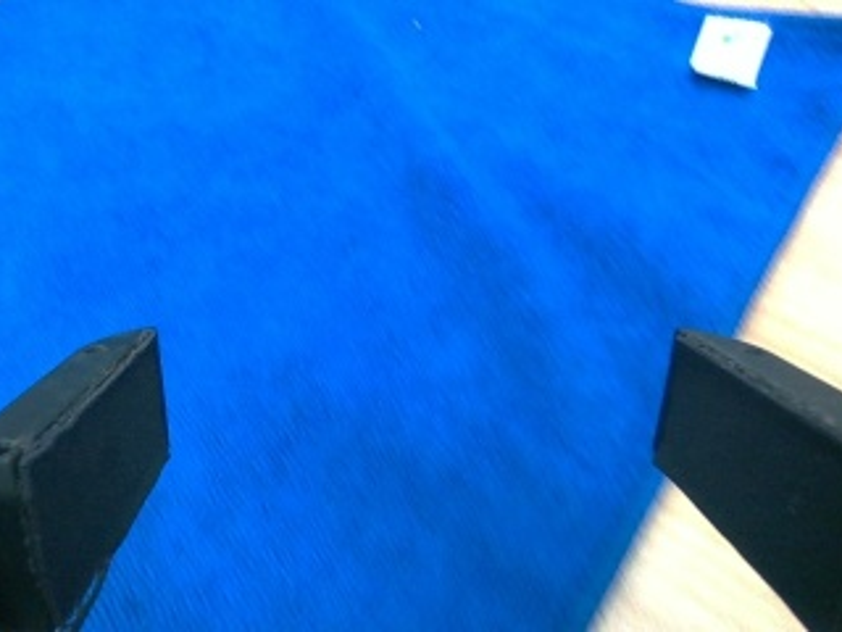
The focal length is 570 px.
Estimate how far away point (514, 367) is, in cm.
14.8
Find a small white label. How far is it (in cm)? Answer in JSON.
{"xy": [732, 43], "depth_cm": 20.6}
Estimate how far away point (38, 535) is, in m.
0.059
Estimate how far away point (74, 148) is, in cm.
19.0
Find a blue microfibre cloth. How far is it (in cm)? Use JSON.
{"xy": [414, 201], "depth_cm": 17.4}
